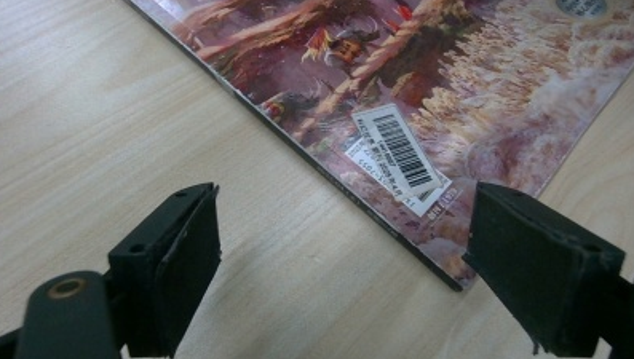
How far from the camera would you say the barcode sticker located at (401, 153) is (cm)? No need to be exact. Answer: 13cm
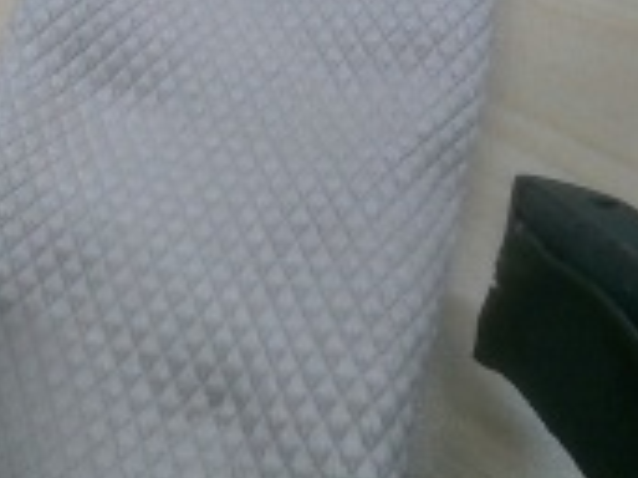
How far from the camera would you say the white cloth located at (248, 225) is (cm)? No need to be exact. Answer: 10cm
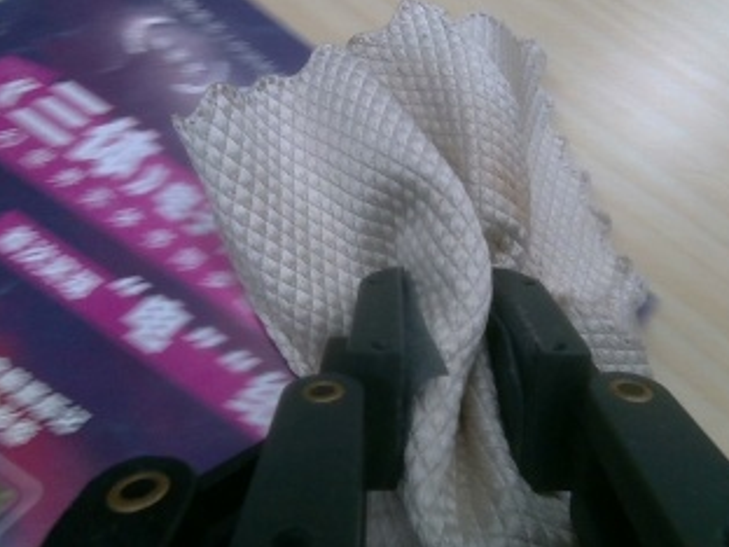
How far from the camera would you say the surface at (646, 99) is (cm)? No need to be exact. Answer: 15cm
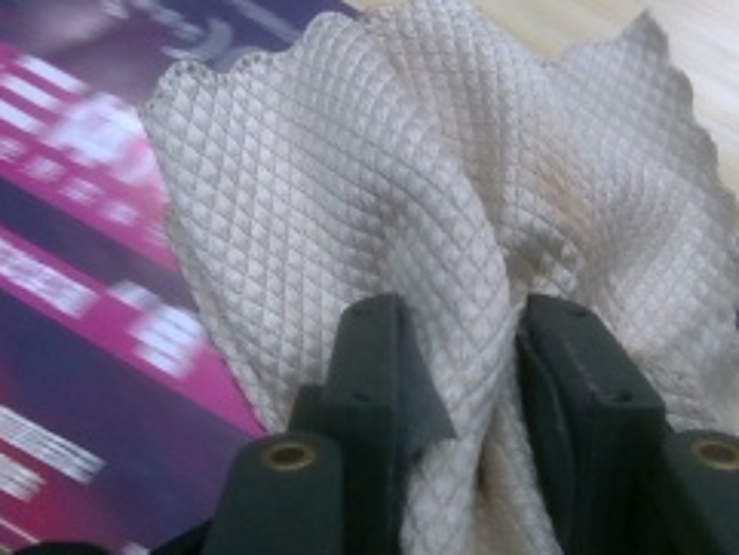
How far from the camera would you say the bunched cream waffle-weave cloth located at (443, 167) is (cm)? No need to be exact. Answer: 9cm
